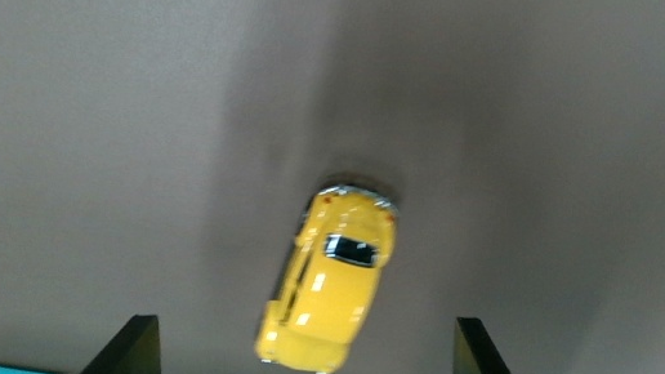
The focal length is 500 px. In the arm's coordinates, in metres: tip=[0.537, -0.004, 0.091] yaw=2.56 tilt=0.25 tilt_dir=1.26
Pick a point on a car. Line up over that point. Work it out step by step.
Car: pixel (330, 281)
Going straight down, the gripper lands at: (307, 214)
Offset right in the picture ~ 0.010 m
Offset up in the picture ~ -0.024 m
Picture right, in the arm's axes = (cos(yaw), sin(yaw)) = (cos(2.56), sin(2.56)) = (-0.836, 0.549)
Picture up, in the arm's axes = (-sin(yaw), cos(yaw)) = (-0.549, -0.836)
Move = offset right * picture right + offset up * picture up = 0.010 * (-0.836, 0.549) + (-0.024) * (-0.549, -0.836) = (0.005, 0.026) m
Goal = tip + move = (0.537, -0.004) + (0.005, 0.026) = (0.542, 0.022) m
Length of the move = sqrt(0.005**2 + 0.026**2) = 0.026 m
Lined up before the move (within 0.02 m)? 0.026 >= 0.02, so no
